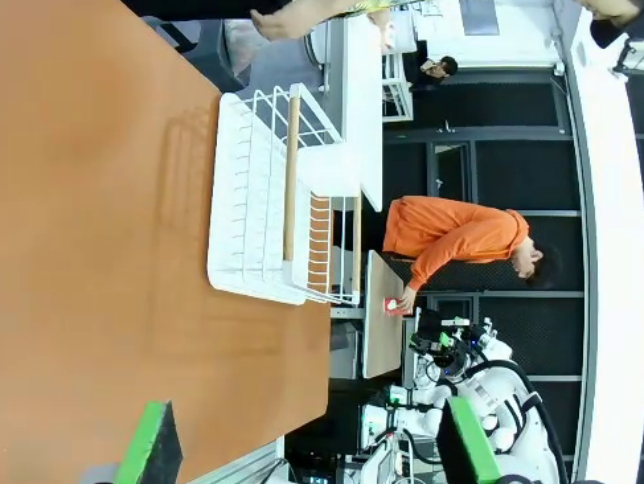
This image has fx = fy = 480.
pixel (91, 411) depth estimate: 43.3 centimeters
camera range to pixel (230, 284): 73.6 centimeters
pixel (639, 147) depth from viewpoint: 451.8 centimeters
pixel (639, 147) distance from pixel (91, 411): 573.2 centimeters
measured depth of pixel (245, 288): 78.5 centimeters
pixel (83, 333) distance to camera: 43.3 centimeters
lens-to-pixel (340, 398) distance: 212.5 centimeters
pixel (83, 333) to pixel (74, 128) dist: 20.7 centimeters
